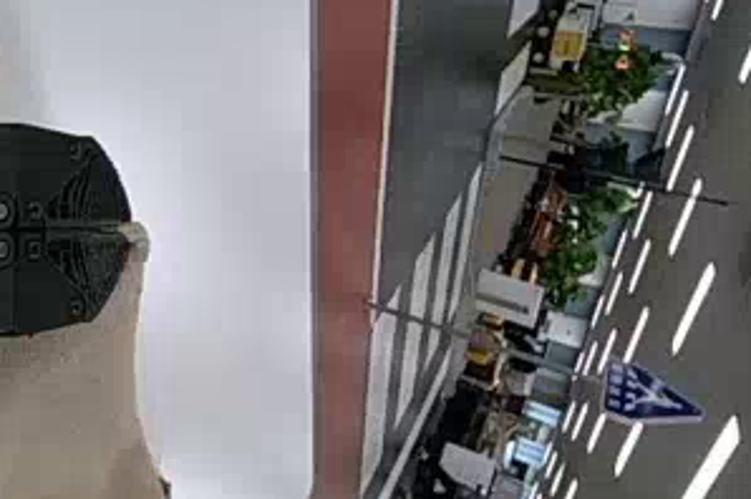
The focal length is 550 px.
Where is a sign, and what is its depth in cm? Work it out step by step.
Location: (641, 401)
Opposite edges: (606, 389), (691, 401)
Apparent size = sqrt((691 - 606)^2 + (401 - 389)^2) = 86 px
Physical size: about 45.8 cm
Distance = focal length * physical size / apparent size = 550 * 45.8 / 86 = 292.9 cm
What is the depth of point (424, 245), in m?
5.066
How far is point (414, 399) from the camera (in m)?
6.526
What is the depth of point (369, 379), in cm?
445.7
